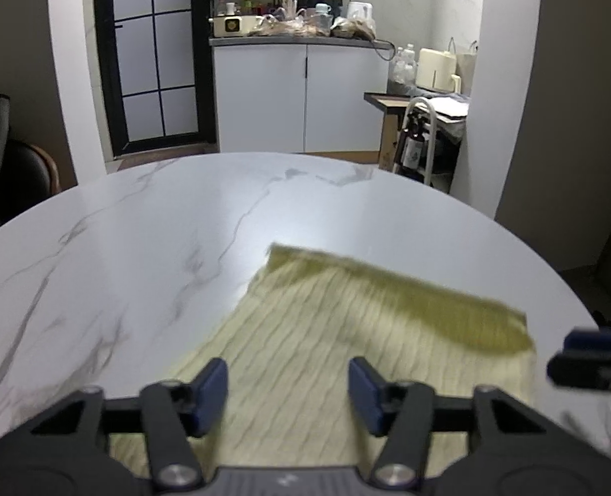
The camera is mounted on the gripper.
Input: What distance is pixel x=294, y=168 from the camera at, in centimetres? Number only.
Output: 40
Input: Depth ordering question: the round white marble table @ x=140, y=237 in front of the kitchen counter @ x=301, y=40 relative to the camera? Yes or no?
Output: Yes
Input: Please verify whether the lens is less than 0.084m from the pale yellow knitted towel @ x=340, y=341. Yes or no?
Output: No
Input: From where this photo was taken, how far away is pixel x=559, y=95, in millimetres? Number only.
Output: 854
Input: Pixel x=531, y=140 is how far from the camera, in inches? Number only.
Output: 37
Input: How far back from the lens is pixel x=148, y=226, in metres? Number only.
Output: 0.29
